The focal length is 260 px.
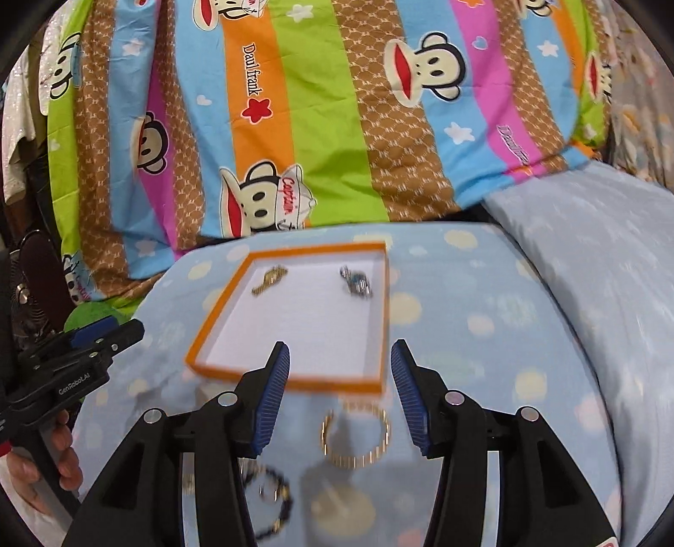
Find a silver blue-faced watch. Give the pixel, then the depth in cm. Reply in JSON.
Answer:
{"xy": [357, 282], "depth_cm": 31.8}

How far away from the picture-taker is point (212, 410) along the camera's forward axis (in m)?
0.068

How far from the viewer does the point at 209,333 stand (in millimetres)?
291

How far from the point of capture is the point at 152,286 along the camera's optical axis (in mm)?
581

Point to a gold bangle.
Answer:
(354,436)

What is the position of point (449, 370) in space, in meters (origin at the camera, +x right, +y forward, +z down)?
(0.105, 0.219, 0.089)

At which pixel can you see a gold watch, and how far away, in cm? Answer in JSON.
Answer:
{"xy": [270, 280], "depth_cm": 36.9}

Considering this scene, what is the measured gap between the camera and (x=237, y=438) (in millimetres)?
61

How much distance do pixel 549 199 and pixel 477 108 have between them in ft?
0.876

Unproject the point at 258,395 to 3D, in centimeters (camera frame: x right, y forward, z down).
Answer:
(-2.6, 7.9, 4.1)

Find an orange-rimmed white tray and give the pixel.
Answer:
[292, 382]

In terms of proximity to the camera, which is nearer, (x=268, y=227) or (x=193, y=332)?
(x=193, y=332)

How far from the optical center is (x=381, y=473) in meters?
0.159

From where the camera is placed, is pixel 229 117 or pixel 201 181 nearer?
pixel 229 117

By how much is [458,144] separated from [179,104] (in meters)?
0.678

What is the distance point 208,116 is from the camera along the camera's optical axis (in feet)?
1.542

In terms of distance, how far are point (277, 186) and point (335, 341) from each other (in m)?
0.382

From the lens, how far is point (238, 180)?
1.660 feet

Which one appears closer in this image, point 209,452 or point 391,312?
point 209,452

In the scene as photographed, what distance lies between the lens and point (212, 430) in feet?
0.194

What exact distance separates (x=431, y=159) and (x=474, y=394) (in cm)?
44.0

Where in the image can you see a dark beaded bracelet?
[279, 493]
